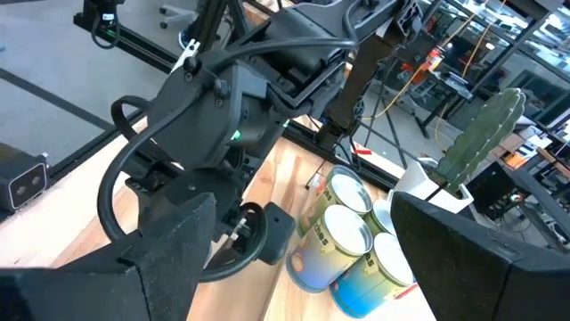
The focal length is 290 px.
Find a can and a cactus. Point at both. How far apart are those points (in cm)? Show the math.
Can: at (335, 243), depth ≈ 32.4 cm
Cactus: at (492, 126), depth ≈ 51.5 cm
Difference in the image plane ≈ 35.2 cm
Depth difference = 51.5 - 32.4 = 19.1 cm
Straight-line distance = sqrt(difference in the image plane^2 + depth difference^2) = sqrt(35.2^2 + 19.1^2) = 40.0 cm
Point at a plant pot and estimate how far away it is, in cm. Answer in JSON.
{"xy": [414, 184], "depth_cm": 60.1}
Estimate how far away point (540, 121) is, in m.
3.943
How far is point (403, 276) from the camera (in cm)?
32.4
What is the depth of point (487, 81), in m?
4.146
